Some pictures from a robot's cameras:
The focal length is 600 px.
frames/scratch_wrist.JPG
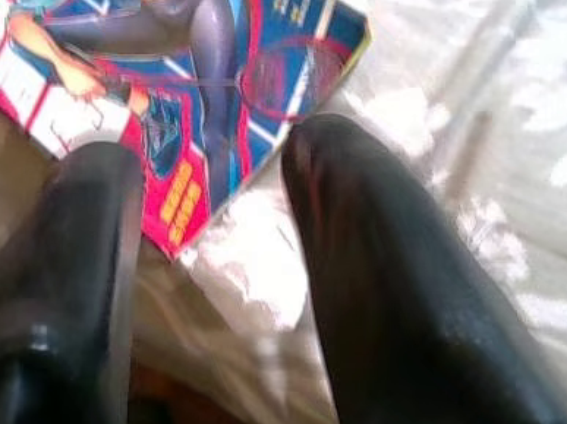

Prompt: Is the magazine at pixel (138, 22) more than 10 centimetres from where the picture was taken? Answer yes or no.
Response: Yes.

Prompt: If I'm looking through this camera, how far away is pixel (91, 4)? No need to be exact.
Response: Estimated at 29 centimetres.

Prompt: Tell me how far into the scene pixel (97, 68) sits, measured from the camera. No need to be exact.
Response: About 28 centimetres from the camera.

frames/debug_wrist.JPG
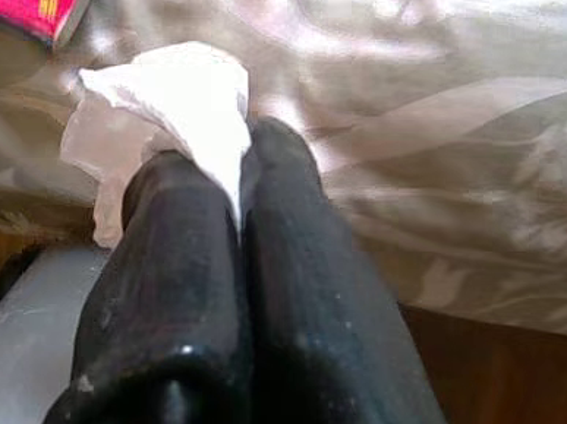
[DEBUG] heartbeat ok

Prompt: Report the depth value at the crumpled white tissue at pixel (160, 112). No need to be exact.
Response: Looks like 9 centimetres.

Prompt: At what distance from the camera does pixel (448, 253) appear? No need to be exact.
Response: About 31 centimetres from the camera.

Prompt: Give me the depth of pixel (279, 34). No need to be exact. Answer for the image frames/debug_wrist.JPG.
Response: I'd estimate 23 centimetres.

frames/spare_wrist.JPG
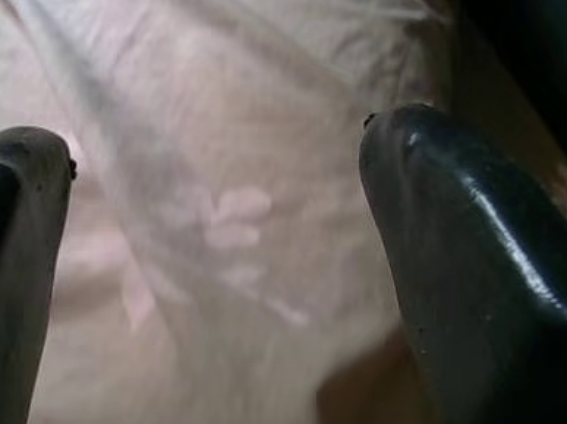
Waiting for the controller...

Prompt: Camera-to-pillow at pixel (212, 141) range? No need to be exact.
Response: Depth: 25 centimetres.

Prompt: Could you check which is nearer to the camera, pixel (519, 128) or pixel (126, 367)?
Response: I'd say pixel (126, 367).

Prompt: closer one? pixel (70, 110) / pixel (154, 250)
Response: That's pixel (154, 250).

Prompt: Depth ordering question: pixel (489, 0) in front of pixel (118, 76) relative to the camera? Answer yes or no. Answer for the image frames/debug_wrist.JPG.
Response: No.

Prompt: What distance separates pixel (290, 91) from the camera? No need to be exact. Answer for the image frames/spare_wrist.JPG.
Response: The camera is 27 centimetres from pixel (290, 91).

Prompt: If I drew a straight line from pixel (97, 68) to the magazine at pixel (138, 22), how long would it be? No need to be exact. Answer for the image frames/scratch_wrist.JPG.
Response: Around 3 centimetres, point to point.

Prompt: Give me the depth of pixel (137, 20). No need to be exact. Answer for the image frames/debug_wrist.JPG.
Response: 21 centimetres.

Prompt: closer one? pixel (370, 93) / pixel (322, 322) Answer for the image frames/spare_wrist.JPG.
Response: I'd say pixel (322, 322).

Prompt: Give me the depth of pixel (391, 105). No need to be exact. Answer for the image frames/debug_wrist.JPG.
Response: 24 centimetres.

